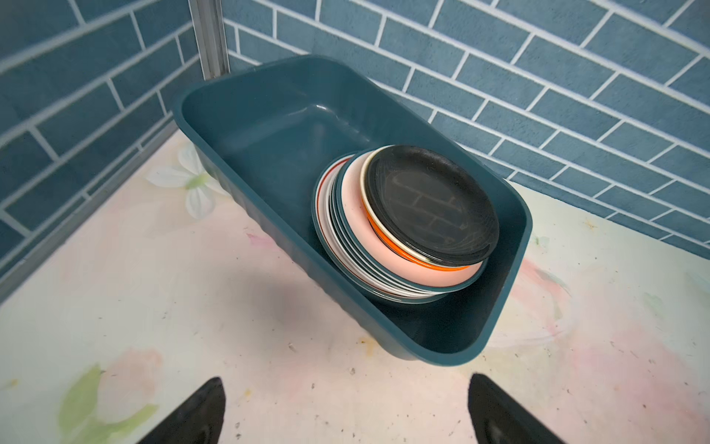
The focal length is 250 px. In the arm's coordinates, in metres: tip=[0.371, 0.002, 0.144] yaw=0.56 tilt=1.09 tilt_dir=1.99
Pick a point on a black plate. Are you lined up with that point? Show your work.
Black plate: pixel (430, 204)
Spot straight below the gripper: (300, 408)
Offset right in the picture ~ 0.116 m
Offset up in the picture ~ 0.173 m
Picture right, in the arm's axes = (cos(yaw), sin(yaw)) = (cos(0.56), sin(0.56)) = (0.847, 0.531)
Picture up, in the arm's axes = (-sin(yaw), cos(yaw)) = (-0.531, 0.847)
Move = offset right * picture right + offset up * picture up = 0.116 * (0.847, 0.531) + 0.173 * (-0.531, 0.847) = (0.006, 0.208) m
Goal = tip + move = (0.371, 0.002) + (0.006, 0.208) = (0.377, 0.210) m
Length of the move = sqrt(0.006**2 + 0.208**2) = 0.208 m
Lined up (within 0.02 m)? 0.208 >= 0.02, so no
